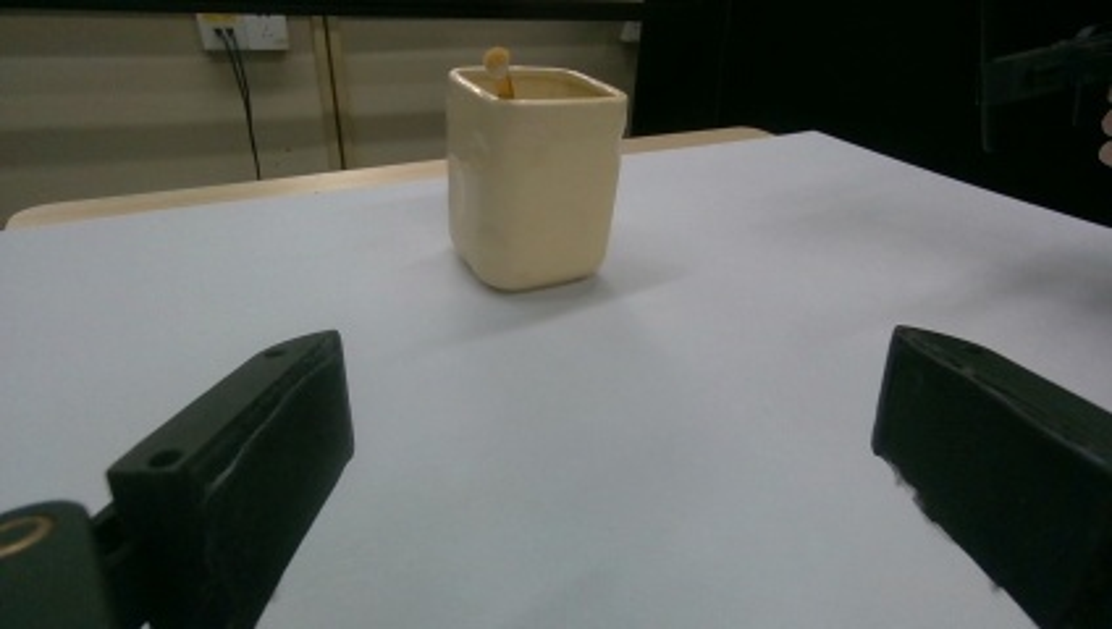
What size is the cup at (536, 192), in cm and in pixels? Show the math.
True span ≈ 13.3 cm
Edge pixels: (536, 69), (536, 286)
Apparent span = 286 − 69 = 217 px
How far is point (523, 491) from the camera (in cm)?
21.5
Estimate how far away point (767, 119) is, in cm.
140.3
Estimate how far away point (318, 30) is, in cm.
129.5
